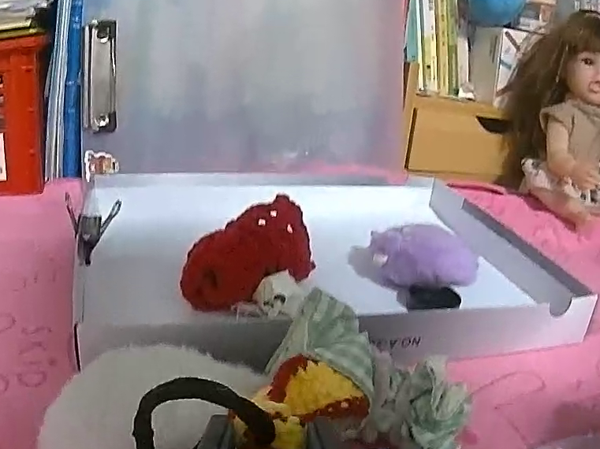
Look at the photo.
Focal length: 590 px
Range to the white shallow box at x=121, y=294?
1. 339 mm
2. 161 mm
1.

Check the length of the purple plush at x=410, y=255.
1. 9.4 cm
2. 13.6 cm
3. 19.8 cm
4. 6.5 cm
4.

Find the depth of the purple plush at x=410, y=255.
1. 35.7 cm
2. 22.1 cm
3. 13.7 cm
1.

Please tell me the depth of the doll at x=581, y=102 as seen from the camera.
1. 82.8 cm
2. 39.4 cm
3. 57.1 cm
3.

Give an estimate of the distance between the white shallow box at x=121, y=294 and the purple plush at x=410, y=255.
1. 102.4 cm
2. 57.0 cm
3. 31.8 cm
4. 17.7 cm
4.

